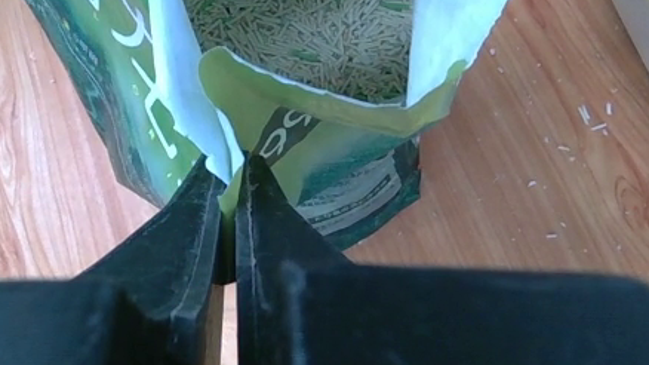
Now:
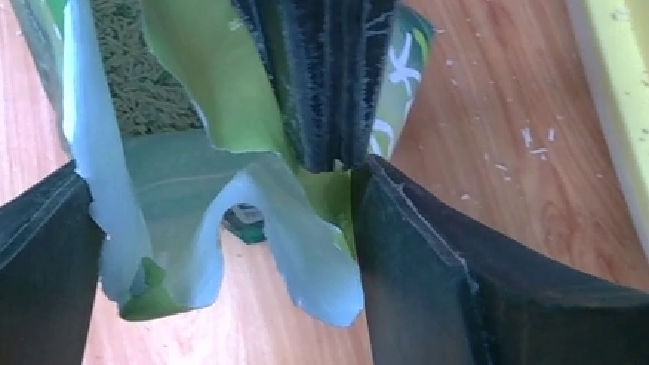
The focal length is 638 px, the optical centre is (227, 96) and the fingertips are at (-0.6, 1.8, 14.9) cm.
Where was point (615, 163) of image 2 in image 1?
out of view
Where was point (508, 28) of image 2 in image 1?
[545, 10]
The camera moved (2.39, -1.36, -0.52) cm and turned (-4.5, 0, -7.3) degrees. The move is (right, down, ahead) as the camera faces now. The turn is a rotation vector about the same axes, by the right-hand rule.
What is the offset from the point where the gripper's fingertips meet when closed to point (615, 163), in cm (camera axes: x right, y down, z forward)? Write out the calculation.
Same point in image 1: out of view, so can't triangulate
Depth by eye ≈ 28.9 cm
Right of the camera ≈ 17.8 cm
Down from the camera ≈ 3.1 cm
From the fingertips = (right, down, depth) - fingertips = (17.8, 3.1, 28.9) - (-0.6, 1.8, 14.9) = (18.4, 1.3, 14.0) cm
Would the fingertips close on that exact spot? no
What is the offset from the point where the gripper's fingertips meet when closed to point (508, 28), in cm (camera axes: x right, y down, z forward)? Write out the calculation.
Same point in image 1: (545, 10)
Lens distortion: small
Without the rotation = (545, 10) rotated by (4.5, 0, 7.3) degrees = (560, 0)
Parallax in x = 560 - 508 = 52 px
Pixels from centre = 560 - 227 = 333 px
Depth = (focal length × move right - pixels from centre × move ahead) / parallax = (638 × 2.39 - 333 × (-0.52)) / 52 = (1524.82 - (-173.16)) / 52 = 1697.98 / 52 = 32.7 cm
Right of the camera = (x - centre x) × depth / focal length = (508 - 227) × 32.7 / 638 = 14.4 cm
Down from the camera = (y - centre y) × depth / focal length = (28 - 96) × 32.7 / 638 = -3.5 cm
From the fingertips = (right, down, depth) - fingertips = (14.4, -3.5, 32.7) - (-0.6, 1.8, 14.9) = (15.0, -5.3, 17.8) cm
Would the fingertips close on that exact spot? no
